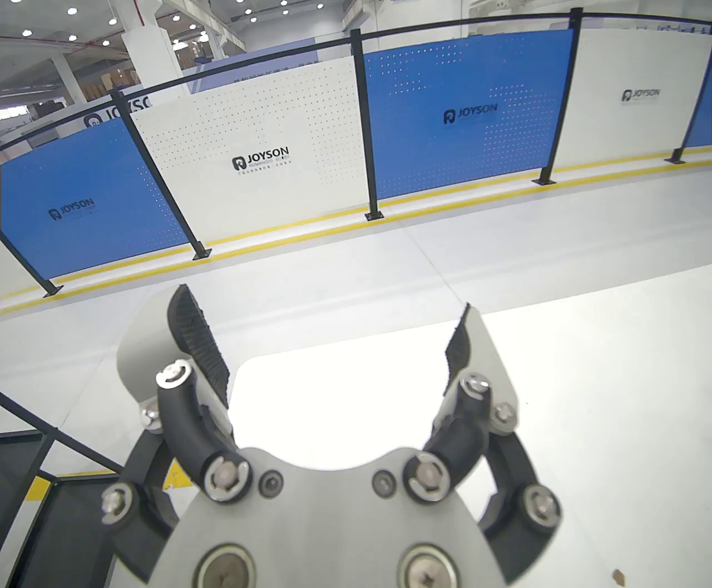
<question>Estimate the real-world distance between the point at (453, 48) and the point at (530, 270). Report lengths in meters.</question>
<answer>Straight line: 1.42 m.</answer>
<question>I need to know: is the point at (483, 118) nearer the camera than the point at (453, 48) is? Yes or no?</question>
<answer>no</answer>
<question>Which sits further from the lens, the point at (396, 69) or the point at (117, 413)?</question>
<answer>I'd go with the point at (396, 69).</answer>
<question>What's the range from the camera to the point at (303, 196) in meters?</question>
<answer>It's 2.03 m away.</answer>
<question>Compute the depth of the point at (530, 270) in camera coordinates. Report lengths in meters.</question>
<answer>The point at (530, 270) sits about 1.39 m away.</answer>
